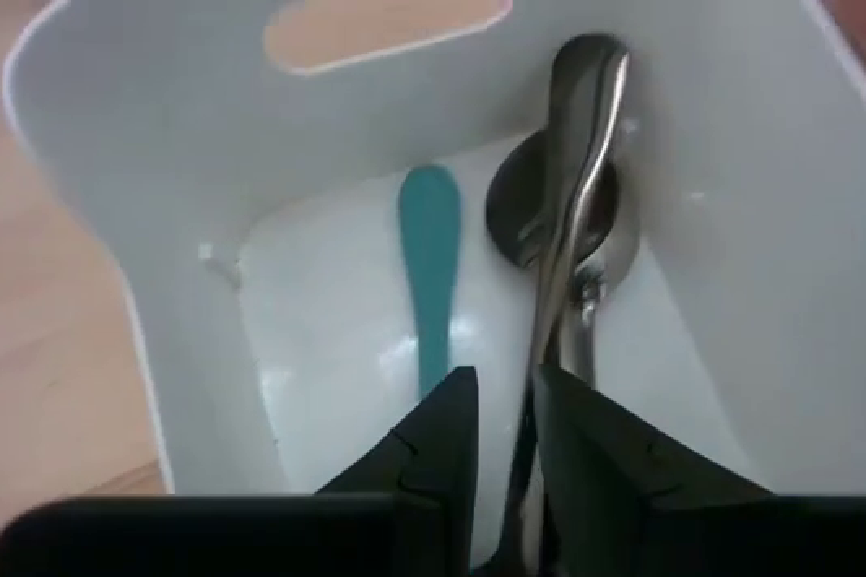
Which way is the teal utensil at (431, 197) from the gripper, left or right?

left

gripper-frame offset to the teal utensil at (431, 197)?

left 21 mm; up 29 mm; forward 69 mm

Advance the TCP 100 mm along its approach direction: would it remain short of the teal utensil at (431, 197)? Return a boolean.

false

